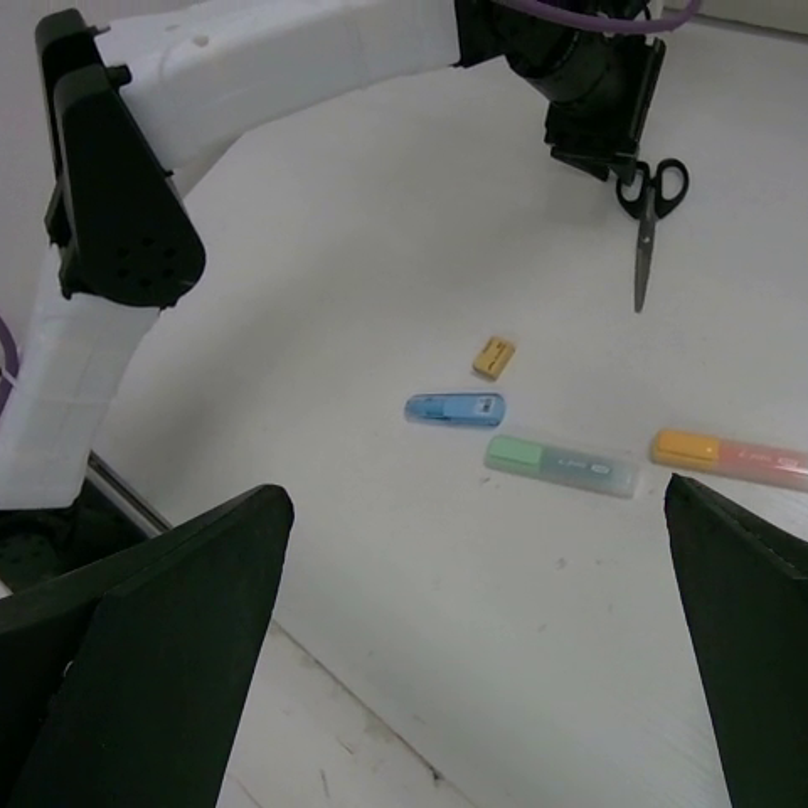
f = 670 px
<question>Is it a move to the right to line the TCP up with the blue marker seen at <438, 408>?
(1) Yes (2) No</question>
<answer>2</answer>
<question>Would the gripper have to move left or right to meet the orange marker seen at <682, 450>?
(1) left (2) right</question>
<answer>2</answer>
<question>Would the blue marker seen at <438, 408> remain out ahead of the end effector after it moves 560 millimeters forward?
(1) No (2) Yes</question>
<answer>1</answer>
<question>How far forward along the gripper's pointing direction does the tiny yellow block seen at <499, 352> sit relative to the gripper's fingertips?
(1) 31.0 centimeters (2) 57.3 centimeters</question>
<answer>1</answer>
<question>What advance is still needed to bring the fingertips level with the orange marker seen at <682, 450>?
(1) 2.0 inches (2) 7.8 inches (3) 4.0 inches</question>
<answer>2</answer>
